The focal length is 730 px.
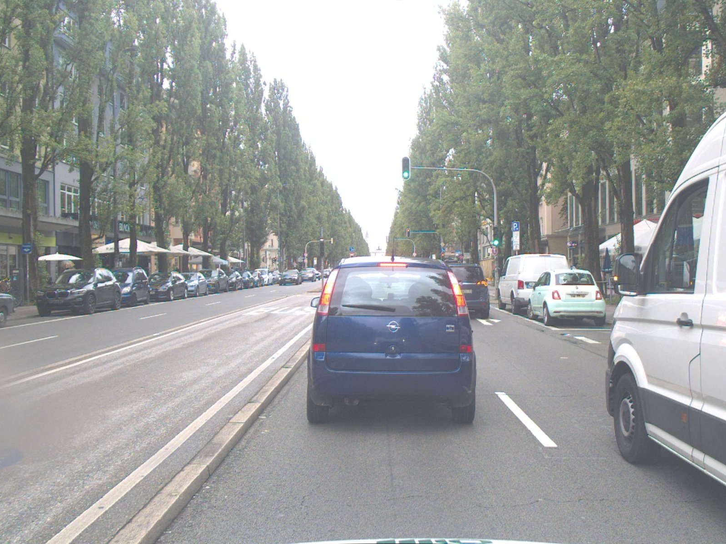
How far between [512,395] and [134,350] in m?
7.17

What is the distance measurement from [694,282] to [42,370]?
9988 millimetres

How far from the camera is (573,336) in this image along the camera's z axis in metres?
16.4

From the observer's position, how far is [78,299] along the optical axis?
2704 centimetres

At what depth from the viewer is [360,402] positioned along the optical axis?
22.9ft

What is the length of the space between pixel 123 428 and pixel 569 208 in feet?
202

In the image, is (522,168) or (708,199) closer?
(708,199)

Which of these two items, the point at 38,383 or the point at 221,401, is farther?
the point at 38,383

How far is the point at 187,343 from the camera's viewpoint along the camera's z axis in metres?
14.0

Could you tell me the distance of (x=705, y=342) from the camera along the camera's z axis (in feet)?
14.7

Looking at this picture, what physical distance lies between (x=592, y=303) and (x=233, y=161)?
62870mm

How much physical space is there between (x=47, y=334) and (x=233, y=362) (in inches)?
381

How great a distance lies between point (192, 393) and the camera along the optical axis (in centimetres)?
846

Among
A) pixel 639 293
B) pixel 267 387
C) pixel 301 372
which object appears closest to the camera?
pixel 639 293

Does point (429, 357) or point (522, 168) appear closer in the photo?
point (429, 357)

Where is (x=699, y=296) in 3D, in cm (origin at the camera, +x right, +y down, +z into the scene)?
(219, 15, 468)

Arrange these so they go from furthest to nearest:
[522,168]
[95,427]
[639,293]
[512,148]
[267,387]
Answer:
[512,148] → [522,168] → [267,387] → [95,427] → [639,293]

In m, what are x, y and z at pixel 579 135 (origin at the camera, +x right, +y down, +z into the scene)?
(7.40, -4.45, 24.71)

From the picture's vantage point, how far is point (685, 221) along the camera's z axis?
17.2 feet

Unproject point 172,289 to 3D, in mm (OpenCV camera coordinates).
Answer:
(-9856, 855, 38453)

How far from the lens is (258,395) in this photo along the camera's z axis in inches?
324

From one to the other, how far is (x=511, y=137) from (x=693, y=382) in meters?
43.7

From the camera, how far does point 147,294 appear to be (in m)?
35.2
